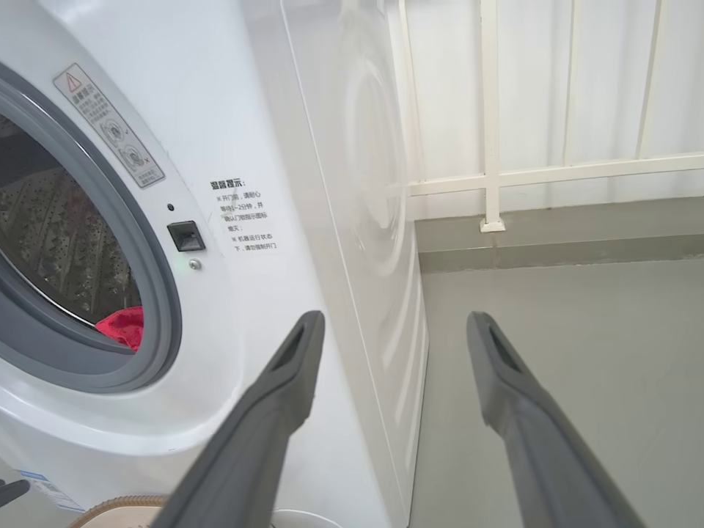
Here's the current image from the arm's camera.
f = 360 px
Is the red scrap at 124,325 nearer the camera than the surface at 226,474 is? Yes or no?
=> No.
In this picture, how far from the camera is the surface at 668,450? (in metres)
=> ~0.473 metres.
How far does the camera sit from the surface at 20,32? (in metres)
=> ~0.232 metres.
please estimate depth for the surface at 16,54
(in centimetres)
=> ~24.1 centimetres.
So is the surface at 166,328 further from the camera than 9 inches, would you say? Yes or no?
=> Yes.
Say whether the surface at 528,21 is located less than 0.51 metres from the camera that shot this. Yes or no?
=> No.
